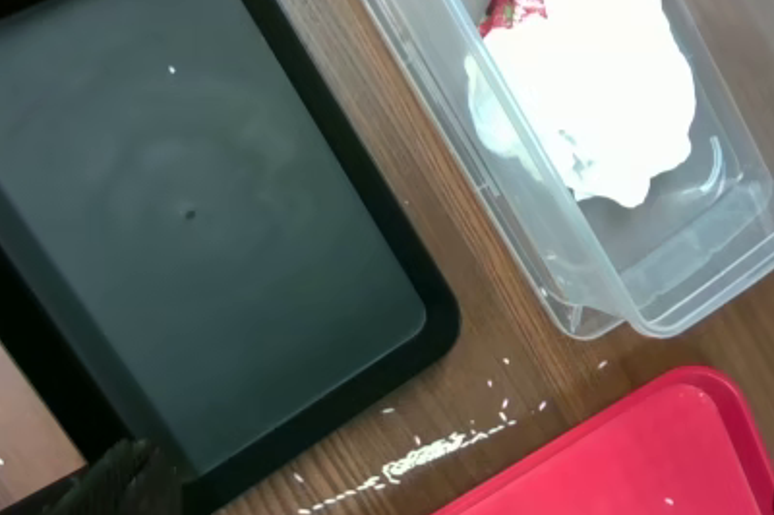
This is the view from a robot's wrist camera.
If the left half of the photo were blacked out, could you still see the red wrapper?
Answer:
yes
Which side of the red tray seen at (x=627, y=514) would you tap to send it away from the middle of the picture, right or left?
Answer:
left
